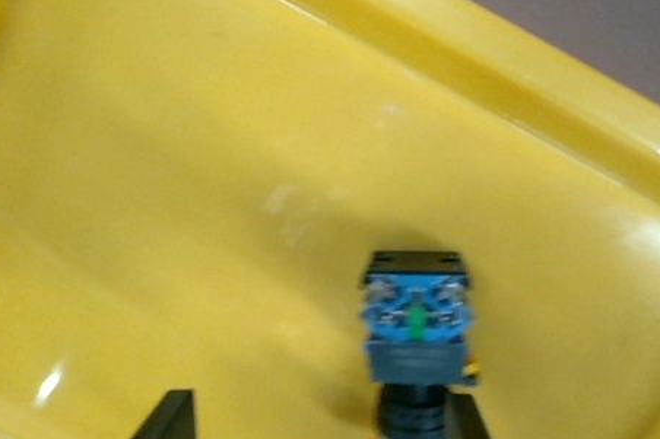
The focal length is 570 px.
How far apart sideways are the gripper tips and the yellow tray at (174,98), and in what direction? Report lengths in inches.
left: 2.2
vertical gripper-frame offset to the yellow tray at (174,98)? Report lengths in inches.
up: 3.7
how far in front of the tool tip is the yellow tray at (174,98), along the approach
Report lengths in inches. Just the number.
2.1
